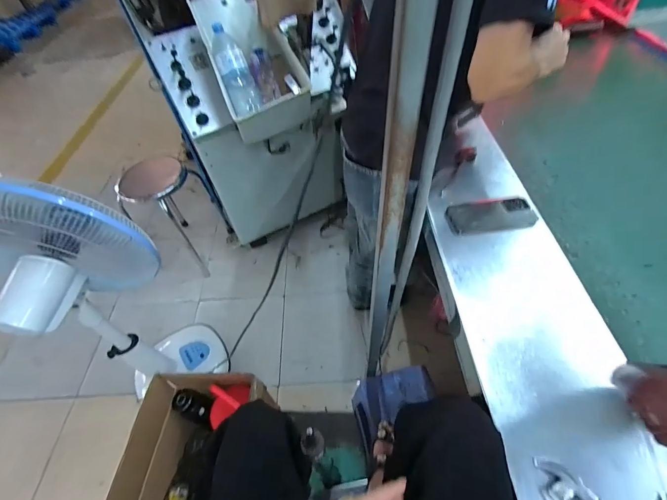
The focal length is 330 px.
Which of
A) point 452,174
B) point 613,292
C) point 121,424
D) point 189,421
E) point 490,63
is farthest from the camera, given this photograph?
point 121,424

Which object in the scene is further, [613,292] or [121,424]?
[121,424]

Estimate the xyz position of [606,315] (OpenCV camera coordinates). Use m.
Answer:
(0.490, 0.117, 0.590)

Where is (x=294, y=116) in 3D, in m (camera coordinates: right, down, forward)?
(-0.128, -0.441, 1.090)

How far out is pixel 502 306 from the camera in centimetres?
58.8

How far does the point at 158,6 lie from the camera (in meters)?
1.24

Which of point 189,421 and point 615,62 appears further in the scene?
point 615,62

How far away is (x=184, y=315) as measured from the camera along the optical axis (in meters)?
1.54

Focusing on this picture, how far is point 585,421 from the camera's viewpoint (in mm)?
465

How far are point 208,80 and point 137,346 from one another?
36.06 inches

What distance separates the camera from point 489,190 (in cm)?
76.4

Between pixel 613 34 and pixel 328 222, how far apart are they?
1.43 m

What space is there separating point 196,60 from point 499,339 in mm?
1189

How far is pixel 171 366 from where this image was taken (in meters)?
1.23

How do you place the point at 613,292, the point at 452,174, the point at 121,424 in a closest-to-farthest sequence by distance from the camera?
the point at 613,292 → the point at 452,174 → the point at 121,424

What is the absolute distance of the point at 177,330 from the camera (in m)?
1.51

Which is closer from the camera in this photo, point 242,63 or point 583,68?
point 242,63

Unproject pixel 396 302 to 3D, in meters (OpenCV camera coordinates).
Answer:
(0.130, 0.108, 0.683)

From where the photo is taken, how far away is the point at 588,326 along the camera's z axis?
54.0 centimetres

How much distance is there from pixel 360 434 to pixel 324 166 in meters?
1.13

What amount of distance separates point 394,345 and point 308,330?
0.37 m

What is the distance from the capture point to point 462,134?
2.914 ft

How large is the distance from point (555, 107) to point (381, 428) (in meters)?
1.16
